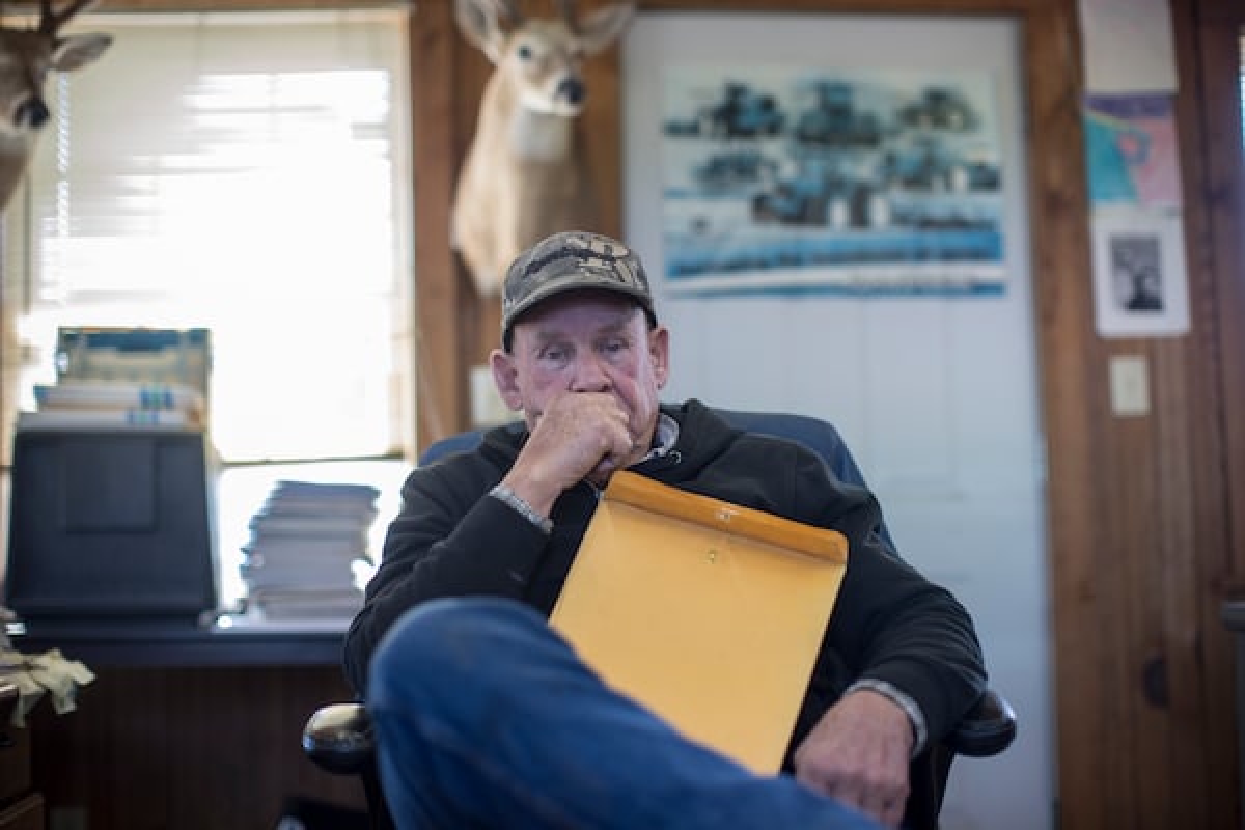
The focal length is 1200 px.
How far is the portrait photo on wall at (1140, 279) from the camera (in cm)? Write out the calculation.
Edges: (1138, 207), (1138, 337)
Physical span ≈ 30.7 cm
Apparent span = 337 - 207 = 130 px
Distance from the camera = focal length × physical span / apparent span = 1200 × 30.7 / 130 = 283.4 cm
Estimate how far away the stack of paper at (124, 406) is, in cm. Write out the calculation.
Edges: (21, 415), (207, 419)
Physical span ≈ 29.9 cm
Apparent span = √((207 - 21)² + (419 - 415)²) = 186 px
Distance from the camera = focal length × physical span / apparent span = 1200 × 29.9 / 186 = 192.9 cm
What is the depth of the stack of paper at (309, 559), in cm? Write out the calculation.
Edges: (240, 564), (372, 564)
Physical span ≈ 21.7 cm
Apparent span = 372 - 240 = 132 px
Distance from the camera = focal length × physical span / apparent span = 1200 × 21.7 / 132 = 197.3 cm
